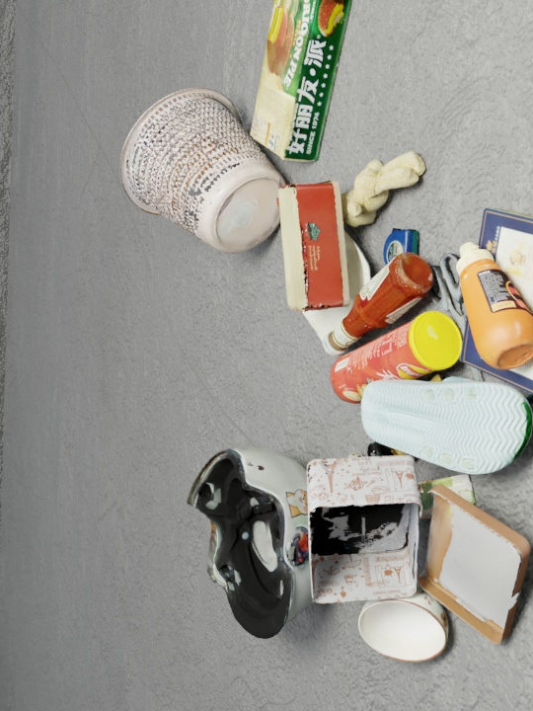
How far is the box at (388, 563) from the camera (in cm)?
104.8
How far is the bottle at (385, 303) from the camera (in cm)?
116.3
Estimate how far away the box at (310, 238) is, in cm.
120.5
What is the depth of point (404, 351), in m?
1.11
